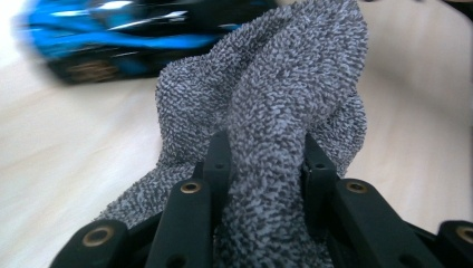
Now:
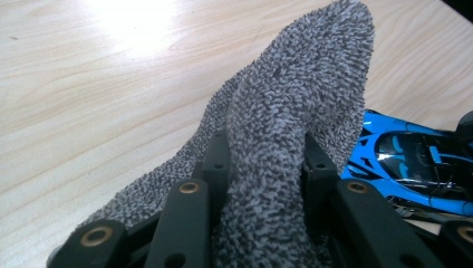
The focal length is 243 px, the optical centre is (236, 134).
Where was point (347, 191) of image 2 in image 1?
on the gripper
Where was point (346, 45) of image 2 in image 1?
moved
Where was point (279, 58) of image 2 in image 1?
moved
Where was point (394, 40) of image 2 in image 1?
out of view
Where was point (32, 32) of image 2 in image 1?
out of view
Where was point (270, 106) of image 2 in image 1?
moved
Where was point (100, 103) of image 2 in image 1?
out of view
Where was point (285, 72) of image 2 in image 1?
moved
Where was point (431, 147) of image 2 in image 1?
out of view
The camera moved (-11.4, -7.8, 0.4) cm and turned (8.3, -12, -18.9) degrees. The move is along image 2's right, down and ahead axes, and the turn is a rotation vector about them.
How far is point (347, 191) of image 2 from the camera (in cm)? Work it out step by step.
Same point in image 1: it moves with the camera, so can't triangulate
Depth ≈ 6.0 cm
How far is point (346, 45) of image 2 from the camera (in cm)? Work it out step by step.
Same point in image 1: it moved, so can't triangulate
Depth ≈ 8.0 cm
